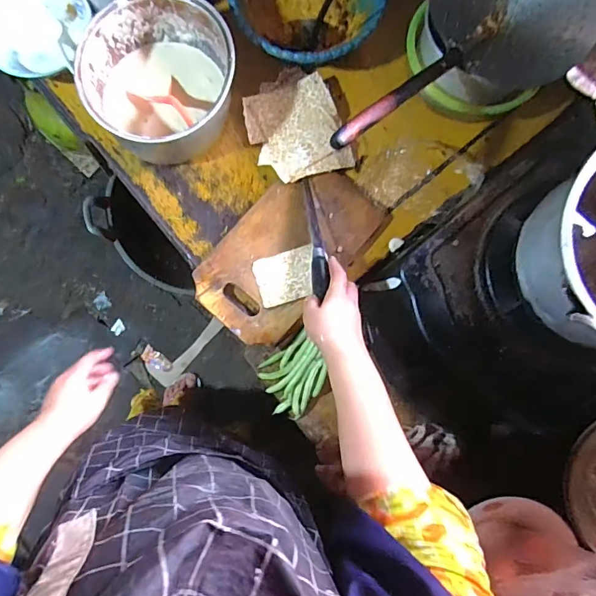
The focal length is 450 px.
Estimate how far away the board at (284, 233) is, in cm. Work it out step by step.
Endpoints: (353, 181), (222, 324)
True span ≈ 27.5 cm
Span in pixels = √((353 − 222)² + (324 − 181)²) = 194 px
Depth = focal length × true span ÷ span in pixels = 450 × 27.5 ÷ 194 = 63.8 cm
